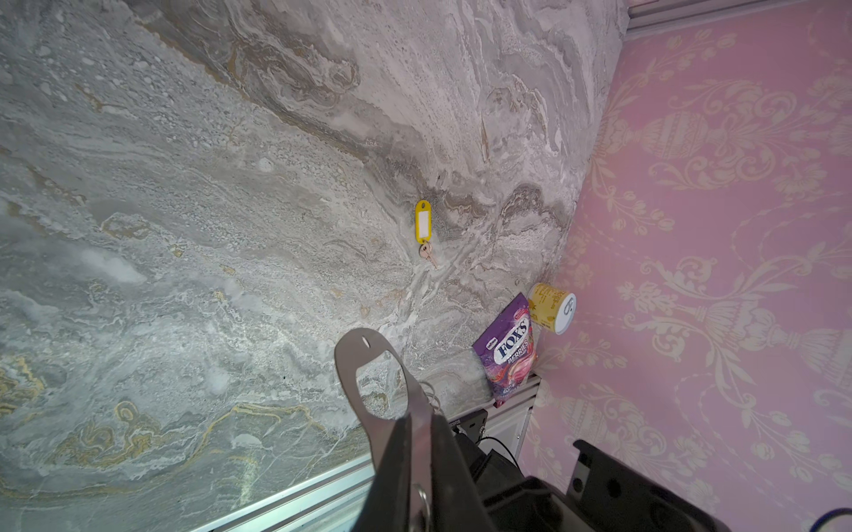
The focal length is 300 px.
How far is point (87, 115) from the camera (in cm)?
17.0
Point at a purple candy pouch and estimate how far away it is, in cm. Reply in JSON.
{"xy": [504, 350], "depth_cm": 51.0}
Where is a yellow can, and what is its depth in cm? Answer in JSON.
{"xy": [551, 302], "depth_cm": 53.2}
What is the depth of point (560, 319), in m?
0.535
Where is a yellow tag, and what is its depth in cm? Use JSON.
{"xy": [424, 209], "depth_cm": 34.6}
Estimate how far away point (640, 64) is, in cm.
59.0
